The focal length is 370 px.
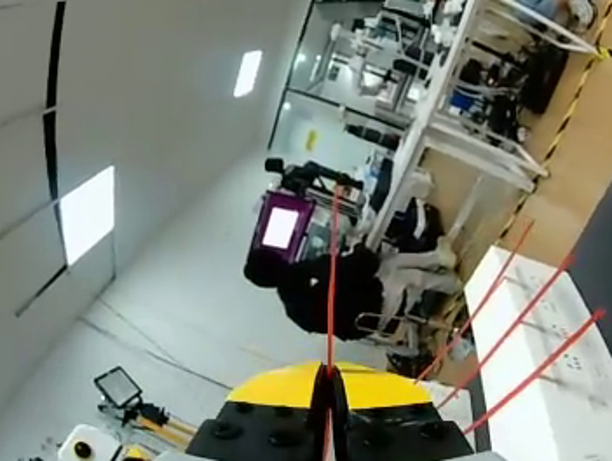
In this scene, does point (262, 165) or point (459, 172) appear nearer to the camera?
point (459, 172)

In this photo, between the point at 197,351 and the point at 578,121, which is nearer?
the point at 578,121

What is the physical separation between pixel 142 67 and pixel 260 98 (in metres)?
3.057

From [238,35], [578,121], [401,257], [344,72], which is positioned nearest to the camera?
[578,121]

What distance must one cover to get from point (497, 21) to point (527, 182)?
198.0 centimetres

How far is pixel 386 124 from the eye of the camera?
5.422 m

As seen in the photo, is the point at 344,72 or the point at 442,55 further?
the point at 344,72

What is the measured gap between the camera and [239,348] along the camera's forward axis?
289.7 centimetres

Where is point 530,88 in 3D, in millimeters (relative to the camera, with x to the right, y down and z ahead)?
(1388, -867, 1845)

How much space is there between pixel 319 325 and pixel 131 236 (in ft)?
7.285

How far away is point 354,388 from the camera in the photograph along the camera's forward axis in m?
0.089

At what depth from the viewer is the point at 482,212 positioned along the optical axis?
2.306 metres

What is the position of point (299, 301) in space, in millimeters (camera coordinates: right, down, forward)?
(-36, 350, 1802)

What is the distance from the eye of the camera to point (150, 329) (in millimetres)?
2775

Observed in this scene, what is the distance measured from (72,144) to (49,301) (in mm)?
1137

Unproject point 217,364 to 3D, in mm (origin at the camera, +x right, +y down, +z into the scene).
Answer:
(-703, 1048, 2700)

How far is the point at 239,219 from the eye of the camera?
4437mm

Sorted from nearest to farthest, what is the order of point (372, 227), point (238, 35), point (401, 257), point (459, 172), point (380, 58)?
point (372, 227) → point (401, 257) → point (380, 58) → point (459, 172) → point (238, 35)

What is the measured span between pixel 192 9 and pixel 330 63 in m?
3.254

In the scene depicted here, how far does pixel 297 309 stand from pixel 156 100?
6.760ft

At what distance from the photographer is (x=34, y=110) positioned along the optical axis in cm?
147.6

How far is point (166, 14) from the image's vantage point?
2236 mm

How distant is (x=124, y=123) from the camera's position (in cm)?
241.1
